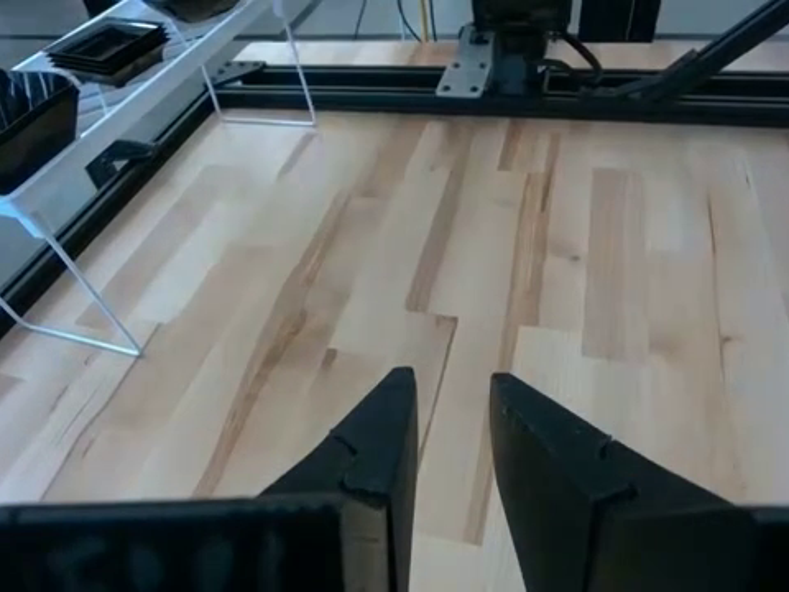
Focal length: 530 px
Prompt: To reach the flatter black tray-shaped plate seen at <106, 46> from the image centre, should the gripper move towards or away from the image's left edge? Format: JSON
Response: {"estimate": "towards"}

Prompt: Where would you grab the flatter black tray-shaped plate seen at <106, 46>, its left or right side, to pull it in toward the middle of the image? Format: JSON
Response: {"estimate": "right"}

